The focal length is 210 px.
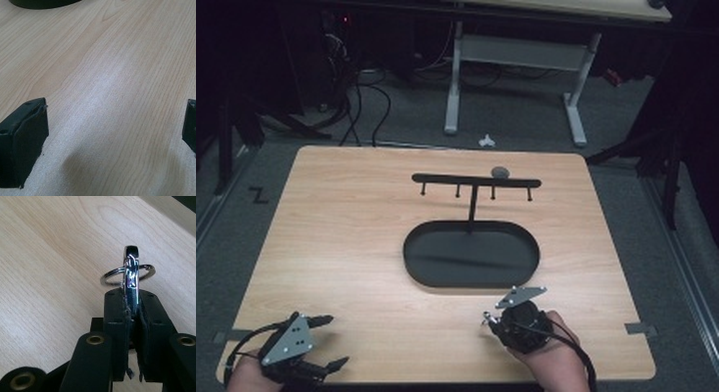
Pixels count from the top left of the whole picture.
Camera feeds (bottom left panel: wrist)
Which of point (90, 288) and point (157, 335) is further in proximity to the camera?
point (90, 288)

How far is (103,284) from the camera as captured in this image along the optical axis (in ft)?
0.448

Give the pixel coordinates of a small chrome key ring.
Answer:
(129, 272)

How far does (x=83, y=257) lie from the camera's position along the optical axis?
0.493 feet

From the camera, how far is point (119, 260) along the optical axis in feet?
0.481

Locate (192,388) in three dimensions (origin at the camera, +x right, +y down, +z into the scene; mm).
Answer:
(25, 25, 54)

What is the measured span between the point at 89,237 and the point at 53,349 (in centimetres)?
8.1

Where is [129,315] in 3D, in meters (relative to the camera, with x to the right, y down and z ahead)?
(0.013, 0.009, 0.089)

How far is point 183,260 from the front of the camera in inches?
5.55

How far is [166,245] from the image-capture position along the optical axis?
145mm

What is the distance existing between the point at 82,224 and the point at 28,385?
124 millimetres

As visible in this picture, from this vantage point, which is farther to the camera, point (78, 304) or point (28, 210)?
point (28, 210)

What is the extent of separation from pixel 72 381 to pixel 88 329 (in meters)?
0.081

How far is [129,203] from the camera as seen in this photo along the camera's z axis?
0.517 feet

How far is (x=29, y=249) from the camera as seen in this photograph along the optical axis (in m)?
0.157

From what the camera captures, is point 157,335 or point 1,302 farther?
point 1,302

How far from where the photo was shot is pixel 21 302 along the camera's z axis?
0.147 metres

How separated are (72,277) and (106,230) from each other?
4.2 cm
